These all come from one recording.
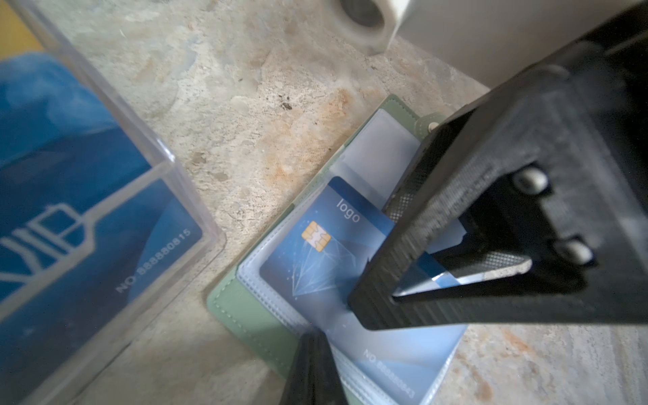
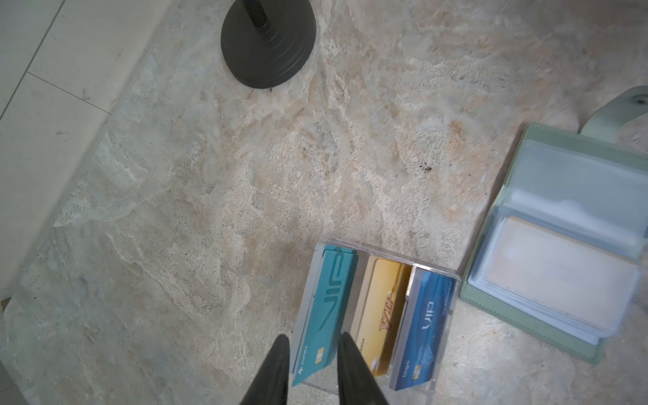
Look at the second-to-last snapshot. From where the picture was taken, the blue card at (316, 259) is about 10 cm away.
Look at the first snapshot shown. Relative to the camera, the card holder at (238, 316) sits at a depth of 9 cm.
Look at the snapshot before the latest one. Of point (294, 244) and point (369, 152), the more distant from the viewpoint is point (369, 152).
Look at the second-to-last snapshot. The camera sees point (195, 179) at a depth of 11 cm.
